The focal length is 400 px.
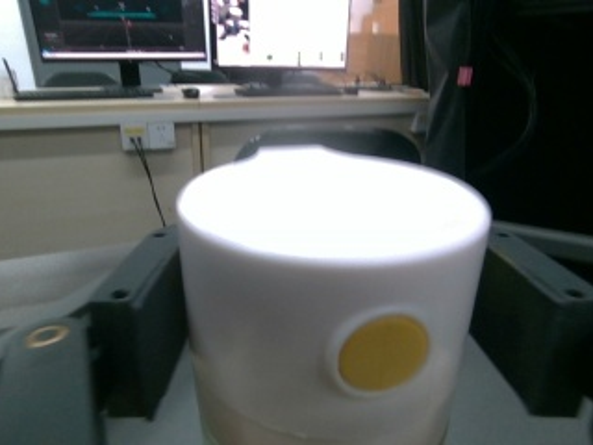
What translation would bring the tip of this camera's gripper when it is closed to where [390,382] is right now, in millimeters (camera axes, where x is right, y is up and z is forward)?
(10, -20, -43)

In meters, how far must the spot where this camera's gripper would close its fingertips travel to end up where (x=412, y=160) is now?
0.866

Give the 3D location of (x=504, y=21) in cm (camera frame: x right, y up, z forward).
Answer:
(67.2, 64.9, 131.1)

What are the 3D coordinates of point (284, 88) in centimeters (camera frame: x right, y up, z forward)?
(-5.3, 57.6, 172.6)

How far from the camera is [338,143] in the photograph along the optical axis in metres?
0.899

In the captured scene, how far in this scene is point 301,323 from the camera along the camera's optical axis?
0.214ft

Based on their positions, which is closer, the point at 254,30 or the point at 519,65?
the point at 519,65

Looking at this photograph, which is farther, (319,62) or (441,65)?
(319,62)

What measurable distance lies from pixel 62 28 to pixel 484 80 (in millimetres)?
1517

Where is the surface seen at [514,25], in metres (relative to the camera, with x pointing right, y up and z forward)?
(0.697, 0.633, 1.302)

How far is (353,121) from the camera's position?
5.467ft

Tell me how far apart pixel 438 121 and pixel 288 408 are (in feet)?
5.113

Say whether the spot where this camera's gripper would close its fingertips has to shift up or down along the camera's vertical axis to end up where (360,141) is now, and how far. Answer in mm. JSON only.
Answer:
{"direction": "up", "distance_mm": 190}

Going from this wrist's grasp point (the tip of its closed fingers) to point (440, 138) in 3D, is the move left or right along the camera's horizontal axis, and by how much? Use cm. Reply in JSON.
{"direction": "right", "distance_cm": 51.4}

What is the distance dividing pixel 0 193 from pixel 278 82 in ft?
3.835

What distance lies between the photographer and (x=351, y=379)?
0.226 ft

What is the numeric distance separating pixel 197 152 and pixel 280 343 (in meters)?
1.446

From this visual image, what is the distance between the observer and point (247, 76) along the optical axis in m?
1.784

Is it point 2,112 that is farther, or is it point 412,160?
point 2,112

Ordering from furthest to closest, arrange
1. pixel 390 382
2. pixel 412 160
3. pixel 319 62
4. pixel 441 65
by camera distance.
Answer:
pixel 319 62 → pixel 441 65 → pixel 412 160 → pixel 390 382

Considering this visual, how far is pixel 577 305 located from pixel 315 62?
1.867m

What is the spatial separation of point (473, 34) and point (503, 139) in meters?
0.369

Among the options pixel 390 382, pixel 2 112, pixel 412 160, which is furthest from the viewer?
pixel 2 112

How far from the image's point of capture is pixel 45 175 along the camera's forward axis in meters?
1.270

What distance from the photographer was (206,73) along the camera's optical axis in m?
1.796

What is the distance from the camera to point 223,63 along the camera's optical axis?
5.479 feet

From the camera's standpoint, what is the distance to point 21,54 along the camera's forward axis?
9.259 ft
